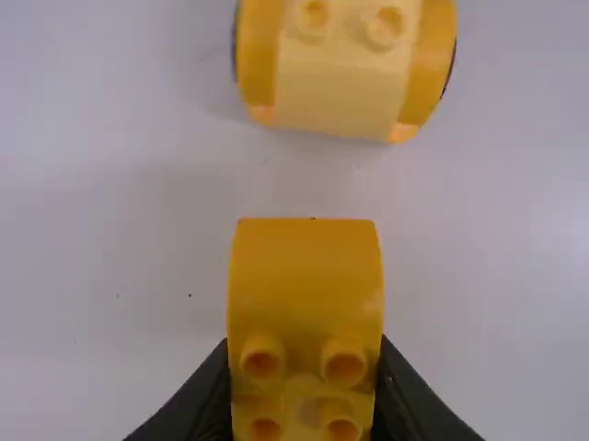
1. Could you estimate how far the yellow block at pixel column 305, row 284 is from the camera? Measure in cm.
7.2 centimetres.
2. Report the depth value at the surface at column 390, row 328. Measure in cm.
The camera is 14.0 centimetres from the surface at column 390, row 328.
3. Tell me how far into the scene the surface at column 16, row 288 sits, measured from the camera. Measure in cm.
14.0 centimetres, roughly.
4. what depth is the surface at column 518, row 229 at
Measure in cm.
Maybe 13.1 centimetres.
5. Is the distance from the camera to the surface at column 195, row 364 greater than the distance to the surface at column 557, row 81? True or false?
True
6. So how far away from us is the surface at column 318, row 333 in this picture? Measure in cm.
That's 7.1 centimetres.
7. Along the viewing direction, how far away is the surface at column 66, row 388? Measure in cm.
It's 14.8 centimetres away.
